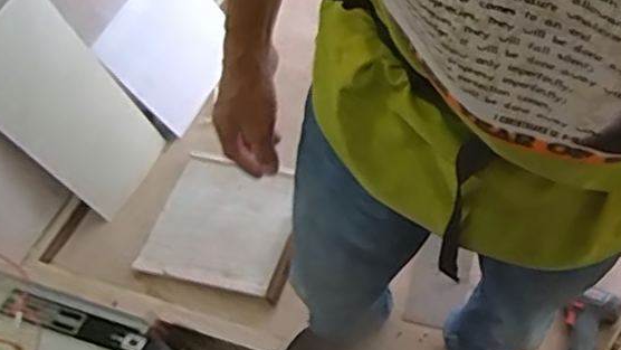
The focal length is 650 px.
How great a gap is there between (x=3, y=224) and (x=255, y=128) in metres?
0.969

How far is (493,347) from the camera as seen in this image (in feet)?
2.882

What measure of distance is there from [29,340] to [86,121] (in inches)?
17.13

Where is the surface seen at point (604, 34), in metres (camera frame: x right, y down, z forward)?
(0.118, -0.057, 0.241)

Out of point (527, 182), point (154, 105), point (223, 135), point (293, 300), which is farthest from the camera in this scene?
point (154, 105)

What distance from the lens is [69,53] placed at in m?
1.399

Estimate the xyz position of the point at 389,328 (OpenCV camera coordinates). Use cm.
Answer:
(16.2, 30.1, 130.5)

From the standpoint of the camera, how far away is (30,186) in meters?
1.464

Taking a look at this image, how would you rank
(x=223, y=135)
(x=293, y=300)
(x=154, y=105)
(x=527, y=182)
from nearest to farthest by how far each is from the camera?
(x=527, y=182) < (x=223, y=135) < (x=293, y=300) < (x=154, y=105)

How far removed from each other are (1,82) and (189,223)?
1.449 feet

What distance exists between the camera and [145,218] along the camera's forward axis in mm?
1580

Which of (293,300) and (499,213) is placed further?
(293,300)

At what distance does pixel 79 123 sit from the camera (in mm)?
1459

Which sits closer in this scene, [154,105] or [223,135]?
[223,135]

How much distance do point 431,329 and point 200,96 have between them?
2.651 ft

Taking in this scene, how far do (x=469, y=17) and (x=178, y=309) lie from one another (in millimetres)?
1205

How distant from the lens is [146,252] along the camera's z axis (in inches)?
58.88

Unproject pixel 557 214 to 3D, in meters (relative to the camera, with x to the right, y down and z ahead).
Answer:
(0.173, 0.028, 0.434)

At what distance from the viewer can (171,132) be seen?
1657mm

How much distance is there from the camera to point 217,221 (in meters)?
1.494

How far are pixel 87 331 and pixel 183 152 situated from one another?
0.474 m

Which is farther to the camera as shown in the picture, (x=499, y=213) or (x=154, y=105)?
(x=154, y=105)

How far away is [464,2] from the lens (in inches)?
10.35
